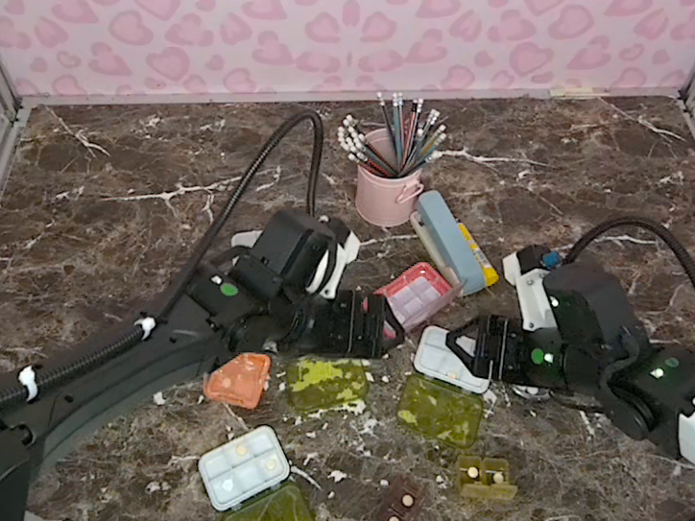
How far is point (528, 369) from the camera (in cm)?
72.9
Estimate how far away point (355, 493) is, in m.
0.83
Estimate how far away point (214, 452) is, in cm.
85.1
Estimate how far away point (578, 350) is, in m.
0.69
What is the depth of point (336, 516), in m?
0.81
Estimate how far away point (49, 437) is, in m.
0.45
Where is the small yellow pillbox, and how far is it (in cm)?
(486, 480), 82.4 cm
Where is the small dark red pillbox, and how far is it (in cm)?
(402, 503), 81.7 cm
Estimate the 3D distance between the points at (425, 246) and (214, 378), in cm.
35.0
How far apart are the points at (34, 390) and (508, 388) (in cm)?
63.0
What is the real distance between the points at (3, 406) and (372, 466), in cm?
51.9
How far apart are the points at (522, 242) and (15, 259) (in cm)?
73.8
